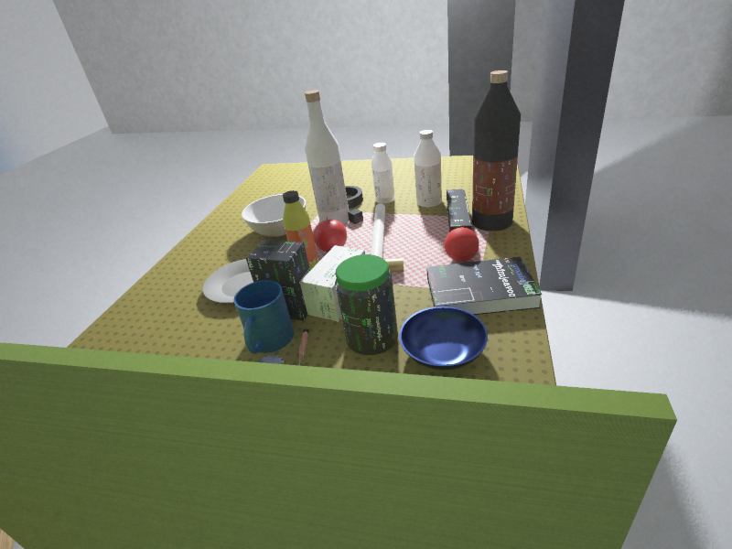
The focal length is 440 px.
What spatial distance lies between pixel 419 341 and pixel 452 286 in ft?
0.42

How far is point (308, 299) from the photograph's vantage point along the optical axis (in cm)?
76.1

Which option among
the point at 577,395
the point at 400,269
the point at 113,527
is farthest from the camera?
the point at 400,269

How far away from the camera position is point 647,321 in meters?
1.68

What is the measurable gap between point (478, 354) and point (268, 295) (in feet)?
1.17

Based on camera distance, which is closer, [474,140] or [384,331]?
[384,331]

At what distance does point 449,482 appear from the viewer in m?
0.36

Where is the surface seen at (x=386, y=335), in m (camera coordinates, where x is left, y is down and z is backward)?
(-0.031, 0.092, -0.664)

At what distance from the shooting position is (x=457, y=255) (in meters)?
0.83

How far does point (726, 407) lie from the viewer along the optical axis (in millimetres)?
1341

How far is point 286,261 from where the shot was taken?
704 millimetres

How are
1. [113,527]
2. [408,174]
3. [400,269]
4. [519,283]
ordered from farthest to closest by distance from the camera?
[408,174]
[400,269]
[519,283]
[113,527]

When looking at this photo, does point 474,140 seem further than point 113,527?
Yes

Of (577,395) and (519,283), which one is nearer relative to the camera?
(577,395)

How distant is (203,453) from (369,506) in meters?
0.16

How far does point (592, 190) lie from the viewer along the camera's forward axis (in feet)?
8.60

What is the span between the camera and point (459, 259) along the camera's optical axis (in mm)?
841

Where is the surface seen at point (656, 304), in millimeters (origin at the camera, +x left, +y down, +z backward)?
(-1162, 119, -1752)

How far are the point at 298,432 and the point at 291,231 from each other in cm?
54.3

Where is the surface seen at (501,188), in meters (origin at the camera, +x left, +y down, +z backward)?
(-0.277, -0.174, -0.893)

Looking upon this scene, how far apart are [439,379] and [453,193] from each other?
768mm

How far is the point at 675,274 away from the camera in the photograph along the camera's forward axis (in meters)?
1.89

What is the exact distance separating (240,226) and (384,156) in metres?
0.41
